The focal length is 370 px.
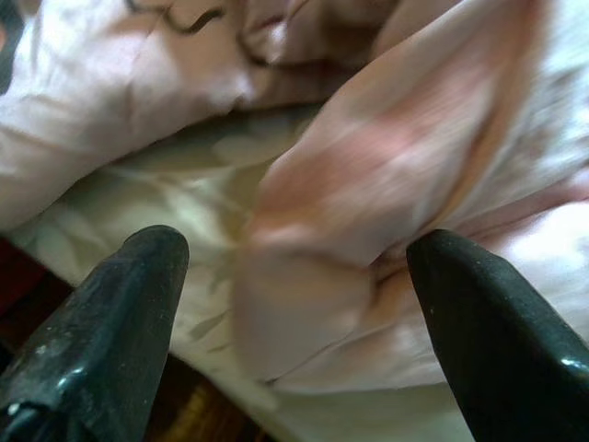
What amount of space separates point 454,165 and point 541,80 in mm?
23

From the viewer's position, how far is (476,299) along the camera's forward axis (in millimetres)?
70

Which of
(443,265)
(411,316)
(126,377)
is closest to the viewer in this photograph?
(126,377)

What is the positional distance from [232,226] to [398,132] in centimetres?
8.7

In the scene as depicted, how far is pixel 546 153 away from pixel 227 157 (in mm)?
113

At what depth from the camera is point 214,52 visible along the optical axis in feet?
0.448

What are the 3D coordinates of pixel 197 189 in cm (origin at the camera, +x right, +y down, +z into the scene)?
(-3.9, -1.1, 15.9)

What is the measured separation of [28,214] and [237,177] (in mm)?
100

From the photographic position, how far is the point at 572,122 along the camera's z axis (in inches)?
3.06

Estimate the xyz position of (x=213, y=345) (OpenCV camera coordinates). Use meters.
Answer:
(-0.033, 0.056, 0.160)

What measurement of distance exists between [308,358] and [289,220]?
0.174ft

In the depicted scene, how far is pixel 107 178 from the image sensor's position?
16.6cm

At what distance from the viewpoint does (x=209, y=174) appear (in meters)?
0.158

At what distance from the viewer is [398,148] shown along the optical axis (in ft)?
0.278

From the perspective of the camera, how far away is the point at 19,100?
14.5cm

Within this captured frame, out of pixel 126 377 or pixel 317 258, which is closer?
pixel 126 377

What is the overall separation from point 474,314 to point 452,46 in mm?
56

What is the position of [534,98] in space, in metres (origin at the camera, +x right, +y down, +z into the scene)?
(0.051, -0.024, 0.076)

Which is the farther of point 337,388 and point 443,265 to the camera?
point 337,388

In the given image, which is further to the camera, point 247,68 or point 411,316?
point 247,68

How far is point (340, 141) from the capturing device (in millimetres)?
92

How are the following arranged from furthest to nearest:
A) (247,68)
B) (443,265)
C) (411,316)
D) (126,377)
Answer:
(247,68), (411,316), (443,265), (126,377)

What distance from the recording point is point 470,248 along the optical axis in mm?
81
